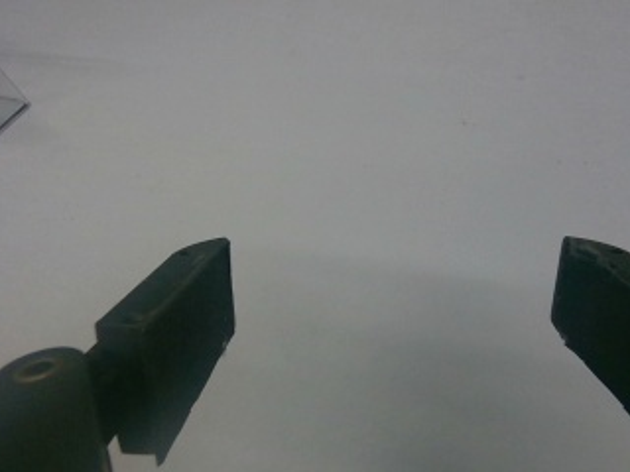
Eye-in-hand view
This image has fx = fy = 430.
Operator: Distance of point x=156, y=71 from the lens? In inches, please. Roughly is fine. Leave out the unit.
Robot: 12
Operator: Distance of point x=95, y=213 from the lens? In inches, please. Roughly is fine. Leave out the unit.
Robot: 9
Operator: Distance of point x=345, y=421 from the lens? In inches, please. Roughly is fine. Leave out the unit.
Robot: 6
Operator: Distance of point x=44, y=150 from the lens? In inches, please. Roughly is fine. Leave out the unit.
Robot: 11
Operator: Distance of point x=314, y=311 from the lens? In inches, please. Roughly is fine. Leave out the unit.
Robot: 7
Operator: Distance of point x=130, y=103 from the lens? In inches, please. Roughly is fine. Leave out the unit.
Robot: 11
